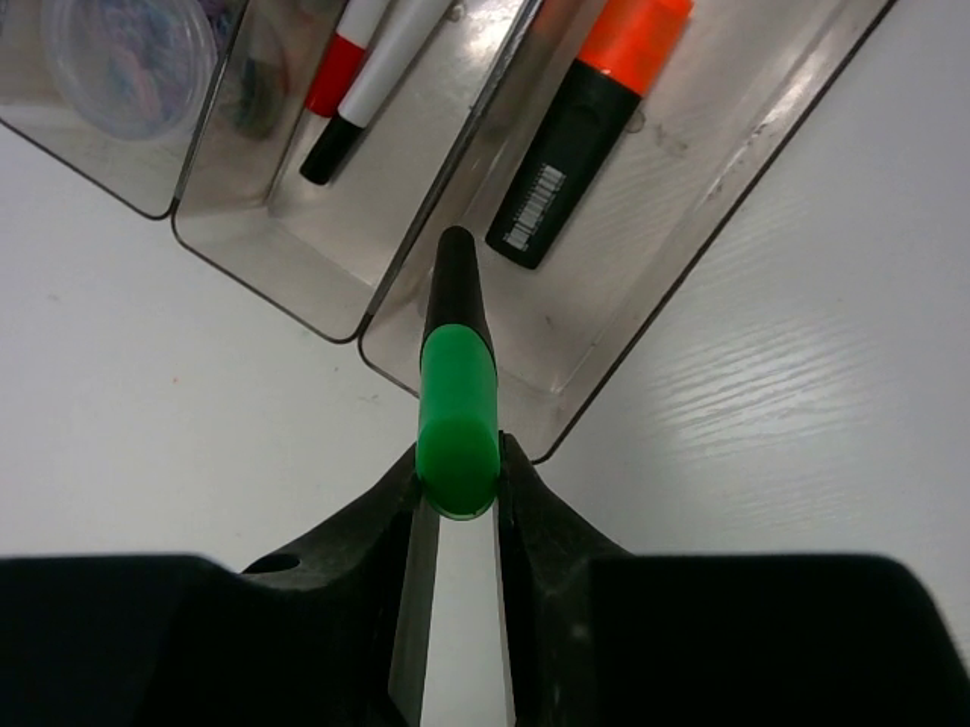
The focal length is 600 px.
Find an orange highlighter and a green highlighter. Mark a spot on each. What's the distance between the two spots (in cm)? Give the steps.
Orange highlighter: pixel (631, 41), depth ≈ 19.3 cm
Green highlighter: pixel (459, 458), depth ≈ 11.1 cm
Difference across the image ≈ 13.4 cm
Depth difference = 19.3 - 11.1 = 8.2 cm
Distance = √(difference across the image² + depth difference²) = √(13.4² + 8.2²) = 15.7 cm
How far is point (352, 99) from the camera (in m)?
0.23
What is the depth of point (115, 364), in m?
0.31
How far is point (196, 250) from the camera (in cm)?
21.0
